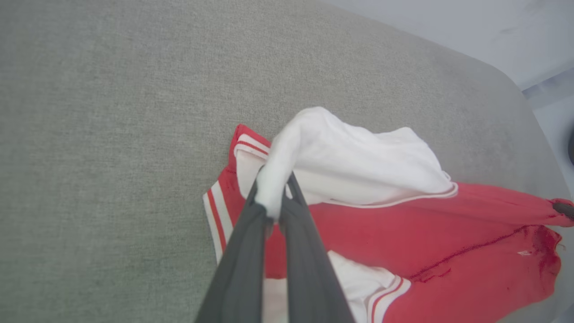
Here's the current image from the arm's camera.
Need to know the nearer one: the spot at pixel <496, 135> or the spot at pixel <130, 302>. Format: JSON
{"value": "spot at pixel <130, 302>"}
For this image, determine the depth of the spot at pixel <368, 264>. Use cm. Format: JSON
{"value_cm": 19.4}
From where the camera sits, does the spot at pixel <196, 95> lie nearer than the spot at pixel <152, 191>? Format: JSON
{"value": false}
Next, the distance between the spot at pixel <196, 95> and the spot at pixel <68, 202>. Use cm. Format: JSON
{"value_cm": 11.6}
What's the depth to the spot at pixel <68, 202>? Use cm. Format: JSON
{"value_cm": 13.5}
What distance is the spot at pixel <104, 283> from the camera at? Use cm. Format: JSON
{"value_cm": 12.8}
